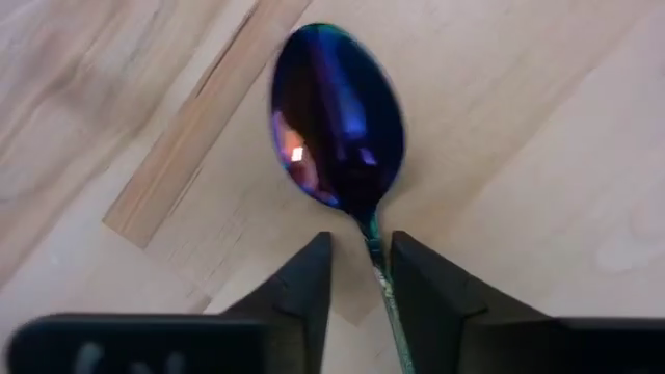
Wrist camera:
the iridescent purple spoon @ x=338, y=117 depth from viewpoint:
0.078 m
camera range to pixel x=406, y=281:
0.086 m
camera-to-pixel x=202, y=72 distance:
0.085 m
